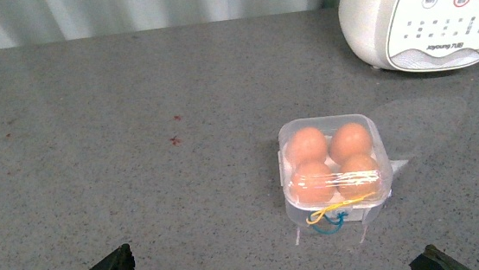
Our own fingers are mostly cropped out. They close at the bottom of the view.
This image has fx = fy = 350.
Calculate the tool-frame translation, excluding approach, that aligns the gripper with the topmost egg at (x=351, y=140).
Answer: right: 0.100 m / down: 0.061 m
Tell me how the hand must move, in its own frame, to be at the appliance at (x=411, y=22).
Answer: right: 0.200 m / up: 0.034 m / forward: 0.383 m
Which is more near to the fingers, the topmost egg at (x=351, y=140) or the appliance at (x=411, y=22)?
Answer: topmost egg
